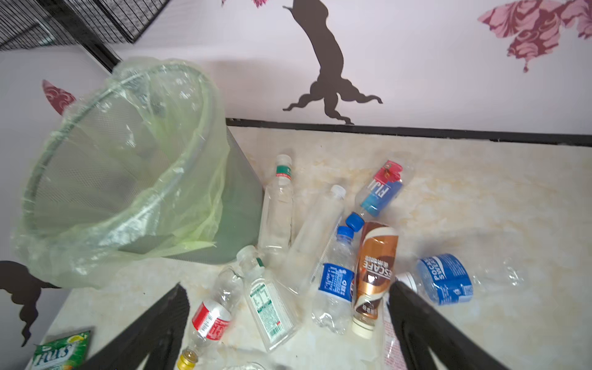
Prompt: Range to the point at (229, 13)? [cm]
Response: 41.5 cm

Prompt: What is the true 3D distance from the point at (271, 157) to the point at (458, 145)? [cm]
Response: 42.2 cm

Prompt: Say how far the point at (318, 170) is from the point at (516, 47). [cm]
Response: 39.3 cm

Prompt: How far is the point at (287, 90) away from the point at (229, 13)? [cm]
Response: 19.5 cm

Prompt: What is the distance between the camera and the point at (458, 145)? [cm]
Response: 44.5 cm

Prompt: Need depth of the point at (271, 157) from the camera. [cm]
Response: 54.9 cm

